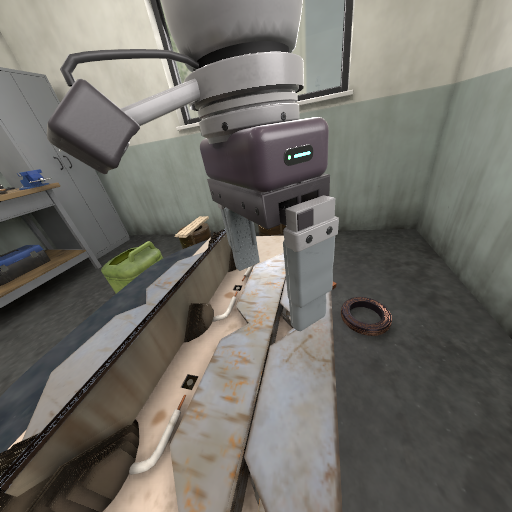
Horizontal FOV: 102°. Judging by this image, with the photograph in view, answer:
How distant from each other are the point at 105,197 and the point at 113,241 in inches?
21.83

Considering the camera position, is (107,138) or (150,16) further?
(150,16)

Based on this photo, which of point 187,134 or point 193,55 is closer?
point 193,55

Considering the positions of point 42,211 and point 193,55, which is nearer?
point 193,55

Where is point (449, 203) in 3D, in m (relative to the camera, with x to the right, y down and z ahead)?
(1.378, -0.374, 1.453)

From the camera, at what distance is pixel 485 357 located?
0.919m

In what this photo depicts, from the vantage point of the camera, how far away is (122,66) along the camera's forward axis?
1888mm

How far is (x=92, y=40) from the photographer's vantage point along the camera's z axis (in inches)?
72.48

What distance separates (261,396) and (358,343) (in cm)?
99.1

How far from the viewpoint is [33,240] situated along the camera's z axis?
2.258 m

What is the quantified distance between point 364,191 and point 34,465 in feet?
7.407

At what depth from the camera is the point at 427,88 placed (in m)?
1.455

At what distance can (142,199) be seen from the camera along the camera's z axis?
263.7 centimetres

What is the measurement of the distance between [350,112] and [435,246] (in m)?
1.266

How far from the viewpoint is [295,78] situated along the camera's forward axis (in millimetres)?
105

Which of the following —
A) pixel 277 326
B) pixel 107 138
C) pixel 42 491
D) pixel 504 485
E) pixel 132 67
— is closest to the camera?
pixel 107 138

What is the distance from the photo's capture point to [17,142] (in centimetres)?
181.1

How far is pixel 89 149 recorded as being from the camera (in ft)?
0.261

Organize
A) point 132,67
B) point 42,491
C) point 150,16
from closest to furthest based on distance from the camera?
point 42,491
point 150,16
point 132,67

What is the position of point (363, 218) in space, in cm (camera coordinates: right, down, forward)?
(107.6, -37.5, 204.2)

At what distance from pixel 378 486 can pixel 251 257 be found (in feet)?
3.041

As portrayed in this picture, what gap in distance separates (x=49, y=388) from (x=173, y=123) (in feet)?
7.678

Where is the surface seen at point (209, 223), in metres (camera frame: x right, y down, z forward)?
(-0.584, -0.408, 2.561)
